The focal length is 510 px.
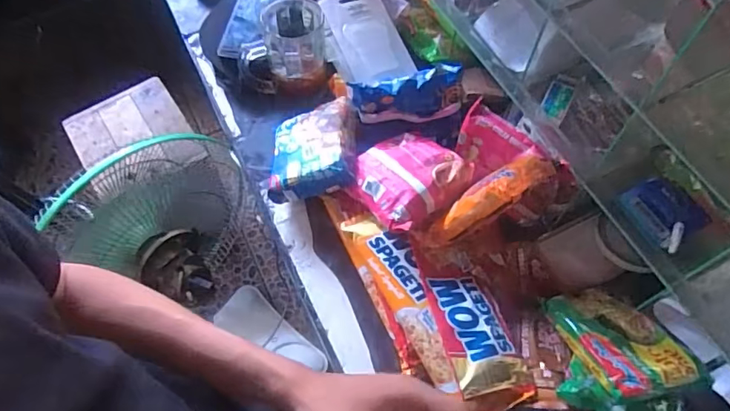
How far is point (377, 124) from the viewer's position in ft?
2.118

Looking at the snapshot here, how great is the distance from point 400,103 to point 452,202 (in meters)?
0.153

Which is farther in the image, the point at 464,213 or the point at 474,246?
the point at 474,246

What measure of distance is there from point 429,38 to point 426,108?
0.149 meters

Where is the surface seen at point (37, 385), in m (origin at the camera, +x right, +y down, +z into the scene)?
(-0.154, 0.085, 0.240)

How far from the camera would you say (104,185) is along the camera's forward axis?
86.9cm

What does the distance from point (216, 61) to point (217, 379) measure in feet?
1.593

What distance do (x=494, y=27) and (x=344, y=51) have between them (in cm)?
21.1

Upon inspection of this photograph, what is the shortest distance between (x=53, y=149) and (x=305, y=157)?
1.631m

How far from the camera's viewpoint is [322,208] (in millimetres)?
629

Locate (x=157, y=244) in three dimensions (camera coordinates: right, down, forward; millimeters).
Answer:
(-347, 65, 854)

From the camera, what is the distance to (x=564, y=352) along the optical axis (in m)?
0.527

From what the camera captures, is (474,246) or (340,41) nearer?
(474,246)

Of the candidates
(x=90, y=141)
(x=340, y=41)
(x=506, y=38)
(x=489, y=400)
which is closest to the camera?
(x=489, y=400)

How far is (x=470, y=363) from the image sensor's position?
500mm

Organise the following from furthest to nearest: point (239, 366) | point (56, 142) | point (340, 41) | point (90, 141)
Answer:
point (56, 142)
point (90, 141)
point (340, 41)
point (239, 366)

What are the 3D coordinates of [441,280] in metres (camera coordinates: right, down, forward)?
(0.083, 0.082, 0.553)

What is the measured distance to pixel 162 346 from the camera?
421mm

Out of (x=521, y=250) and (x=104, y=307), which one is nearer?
(x=104, y=307)

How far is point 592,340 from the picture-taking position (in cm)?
49.2

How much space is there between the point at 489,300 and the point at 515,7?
0.351 m

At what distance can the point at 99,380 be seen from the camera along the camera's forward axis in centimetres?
28.0

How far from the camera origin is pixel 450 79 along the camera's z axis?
0.629 m
